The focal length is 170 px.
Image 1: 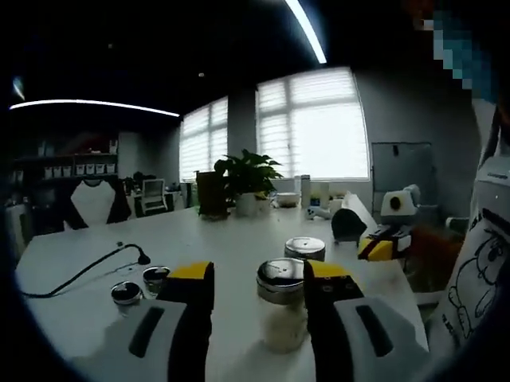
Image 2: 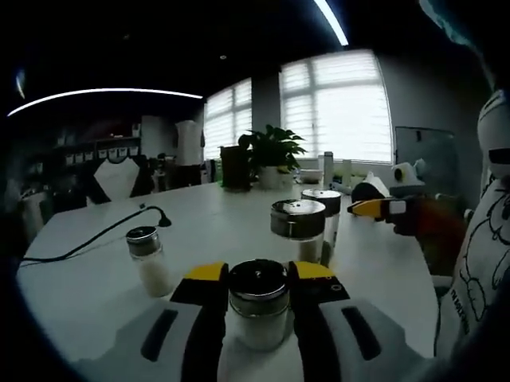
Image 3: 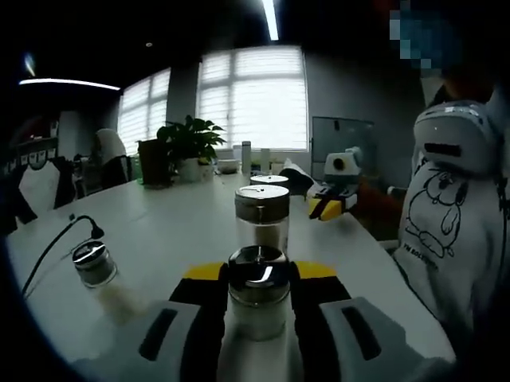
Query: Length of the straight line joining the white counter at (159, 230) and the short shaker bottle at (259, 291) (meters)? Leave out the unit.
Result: 0.31
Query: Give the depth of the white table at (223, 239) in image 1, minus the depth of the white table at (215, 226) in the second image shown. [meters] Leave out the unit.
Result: 0.15
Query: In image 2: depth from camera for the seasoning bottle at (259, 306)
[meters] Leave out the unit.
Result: 0.09
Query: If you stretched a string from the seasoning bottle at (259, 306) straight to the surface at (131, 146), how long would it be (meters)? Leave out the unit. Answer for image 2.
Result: 5.22
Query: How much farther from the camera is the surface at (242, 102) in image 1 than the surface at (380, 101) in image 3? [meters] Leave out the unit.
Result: 1.06
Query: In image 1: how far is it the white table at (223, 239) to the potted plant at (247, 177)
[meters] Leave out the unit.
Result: 0.43
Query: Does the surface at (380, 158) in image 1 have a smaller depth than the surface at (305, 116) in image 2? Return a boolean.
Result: true
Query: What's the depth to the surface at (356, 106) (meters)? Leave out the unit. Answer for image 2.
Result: 1.88
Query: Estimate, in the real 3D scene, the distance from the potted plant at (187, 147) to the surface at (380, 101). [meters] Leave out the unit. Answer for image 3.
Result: 2.72
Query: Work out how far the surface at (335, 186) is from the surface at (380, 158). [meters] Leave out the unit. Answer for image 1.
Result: 0.75
